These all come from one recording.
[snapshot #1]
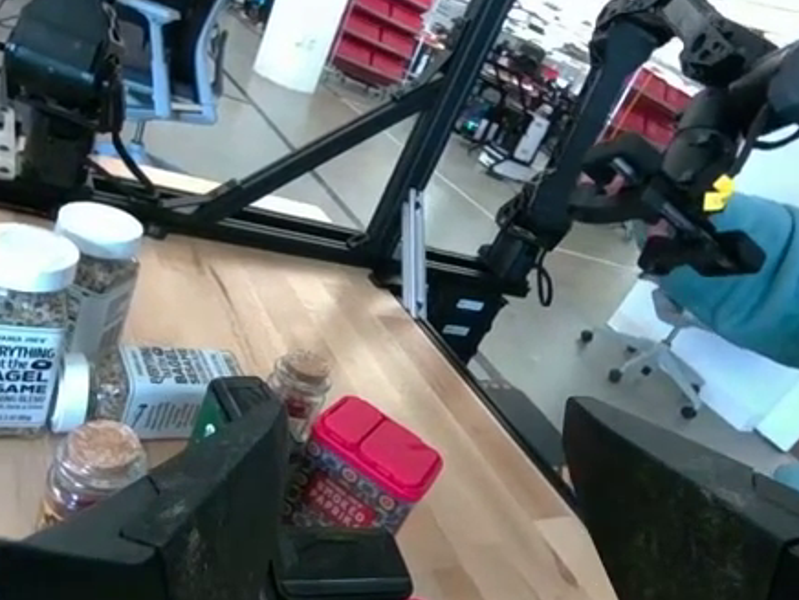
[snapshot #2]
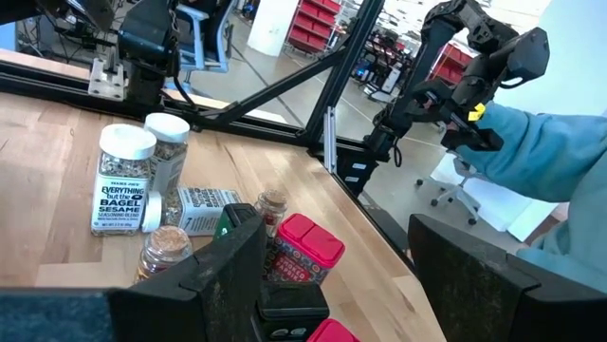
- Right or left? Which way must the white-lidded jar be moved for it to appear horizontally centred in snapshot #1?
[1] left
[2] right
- [2]
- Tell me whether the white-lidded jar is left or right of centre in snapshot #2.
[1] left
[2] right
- [1]
